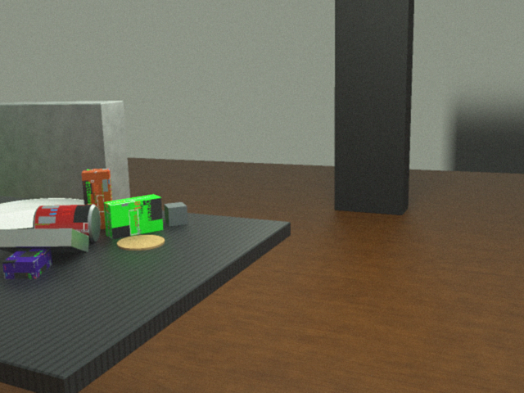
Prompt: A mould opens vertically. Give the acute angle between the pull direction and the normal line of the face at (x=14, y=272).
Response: 90 degrees

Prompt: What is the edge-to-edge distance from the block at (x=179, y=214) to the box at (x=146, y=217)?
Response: 22 mm

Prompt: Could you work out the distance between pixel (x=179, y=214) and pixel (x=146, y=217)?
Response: 81 mm

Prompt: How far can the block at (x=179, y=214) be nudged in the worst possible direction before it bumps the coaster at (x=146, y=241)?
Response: 78 mm

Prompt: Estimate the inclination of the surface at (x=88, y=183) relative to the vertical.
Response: 0 degrees

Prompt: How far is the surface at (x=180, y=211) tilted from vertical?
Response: 1 degree

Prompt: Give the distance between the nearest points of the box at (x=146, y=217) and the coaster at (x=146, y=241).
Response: 14 mm

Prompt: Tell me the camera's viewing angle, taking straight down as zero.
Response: 78 degrees

